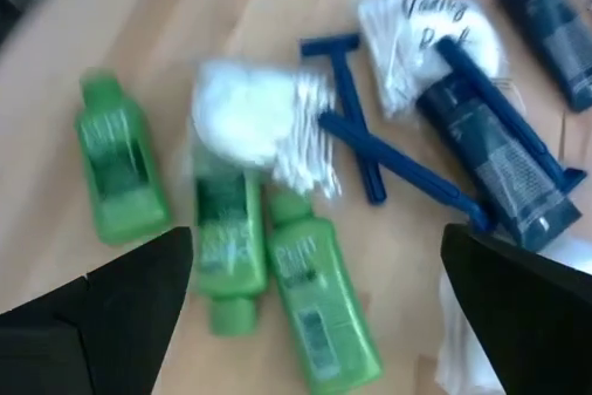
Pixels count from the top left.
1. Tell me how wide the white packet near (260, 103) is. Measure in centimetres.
around 7.2 cm
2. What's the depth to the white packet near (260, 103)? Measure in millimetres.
around 200 mm
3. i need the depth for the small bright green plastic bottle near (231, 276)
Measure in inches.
around 7.2 in
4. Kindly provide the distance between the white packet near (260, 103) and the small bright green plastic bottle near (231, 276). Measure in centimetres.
around 8.9 cm
